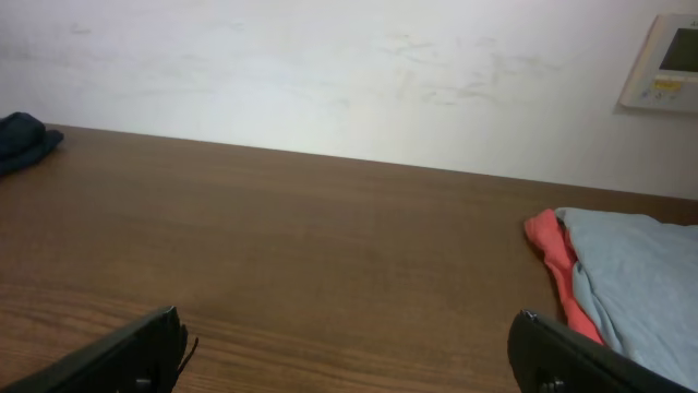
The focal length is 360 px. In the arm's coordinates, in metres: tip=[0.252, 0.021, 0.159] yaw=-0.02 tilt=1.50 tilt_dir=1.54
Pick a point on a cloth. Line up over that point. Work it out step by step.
Cloth: at (636, 268)
Where the gripper would land: below the image
Offset right in the image ≈ 0.304 m
Offset up in the image ≈ 0.210 m
Image right, in the arm's axes = (cos(yaw), sin(yaw)) = (cos(-0.02), sin(-0.02)) = (1.000, -0.020)
Image up, in the arm's axes = (-sin(yaw), cos(yaw)) = (0.020, 1.000)
Move = offset right × image right + offset up × image up = 0.304 × (1.000, -0.020) + 0.210 × (0.020, 1.000) = (0.308, 0.204) m
Target = tip + move = (0.252, 0.021) + (0.308, 0.204) = (0.560, 0.225) m
Distance to move = √(0.308² + 0.204²) = 0.369 m
Lined up before moving (within 0.02 m)? 0.369 ≥ 0.02, so no
